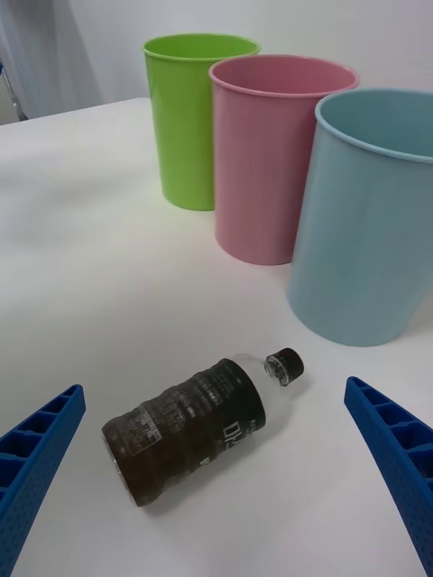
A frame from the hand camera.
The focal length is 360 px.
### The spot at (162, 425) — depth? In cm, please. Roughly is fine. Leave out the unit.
27

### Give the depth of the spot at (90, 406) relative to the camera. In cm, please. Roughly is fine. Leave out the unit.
36

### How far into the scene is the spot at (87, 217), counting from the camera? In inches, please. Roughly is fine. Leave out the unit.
23

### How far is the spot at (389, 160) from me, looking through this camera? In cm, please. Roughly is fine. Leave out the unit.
26

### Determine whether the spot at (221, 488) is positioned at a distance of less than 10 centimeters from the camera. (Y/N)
N

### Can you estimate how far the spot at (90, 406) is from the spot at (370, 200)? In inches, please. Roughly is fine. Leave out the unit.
13

